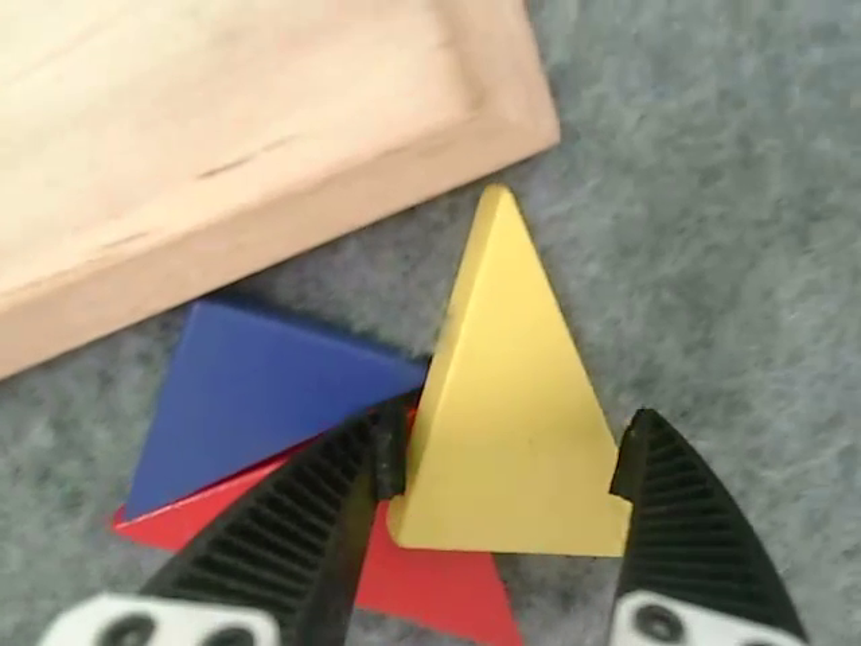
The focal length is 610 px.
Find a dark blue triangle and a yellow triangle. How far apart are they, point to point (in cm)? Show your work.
Dark blue triangle: pixel (261, 380), depth ≈ 11.3 cm
Yellow triangle: pixel (513, 447), depth ≈ 12.0 cm
Offset in the image plane ≈ 4.9 cm
Depth offset = 12.0 − 11.3 = 0.7 cm
Distance = √(offset in the image plane² + depth offset²) = √(4.9² + 0.7²) = 4.9 cm
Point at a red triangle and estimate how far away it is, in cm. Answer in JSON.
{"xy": [450, 592], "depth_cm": 13.9}
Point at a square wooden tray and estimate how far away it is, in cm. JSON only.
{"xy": [193, 141], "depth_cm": 10.1}
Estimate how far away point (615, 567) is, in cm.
15.4
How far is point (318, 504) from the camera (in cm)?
9.5
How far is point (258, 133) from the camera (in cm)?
10.1
